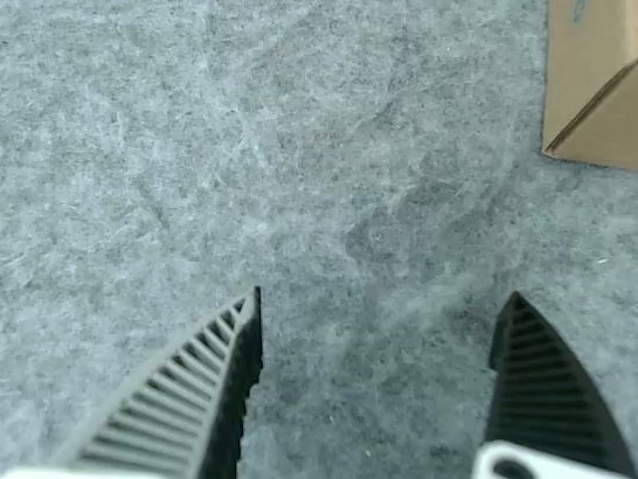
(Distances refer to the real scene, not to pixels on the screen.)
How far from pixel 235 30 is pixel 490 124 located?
0.311 feet

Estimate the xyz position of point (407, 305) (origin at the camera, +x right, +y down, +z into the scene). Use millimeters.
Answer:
(26, 20, 157)

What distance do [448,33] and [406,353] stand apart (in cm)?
11.2

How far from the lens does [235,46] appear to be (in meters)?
0.186

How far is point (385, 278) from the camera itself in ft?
0.523

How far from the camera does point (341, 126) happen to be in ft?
0.575

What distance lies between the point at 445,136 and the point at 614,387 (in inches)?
3.53

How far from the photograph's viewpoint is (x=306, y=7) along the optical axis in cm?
19.2

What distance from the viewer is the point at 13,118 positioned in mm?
181

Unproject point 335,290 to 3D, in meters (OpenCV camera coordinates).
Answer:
(0.005, 0.015, 0.159)

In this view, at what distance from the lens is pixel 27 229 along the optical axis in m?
0.168

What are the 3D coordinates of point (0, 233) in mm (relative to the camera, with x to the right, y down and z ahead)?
(-101, -2, 168)

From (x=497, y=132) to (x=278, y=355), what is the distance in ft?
0.330

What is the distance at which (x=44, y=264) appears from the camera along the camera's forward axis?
0.540 feet

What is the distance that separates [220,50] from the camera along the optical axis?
186 millimetres

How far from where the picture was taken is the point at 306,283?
160 mm

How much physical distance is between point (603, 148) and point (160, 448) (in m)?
0.148

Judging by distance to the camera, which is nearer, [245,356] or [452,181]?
[245,356]

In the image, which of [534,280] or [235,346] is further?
[534,280]

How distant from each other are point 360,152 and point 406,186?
0.019m
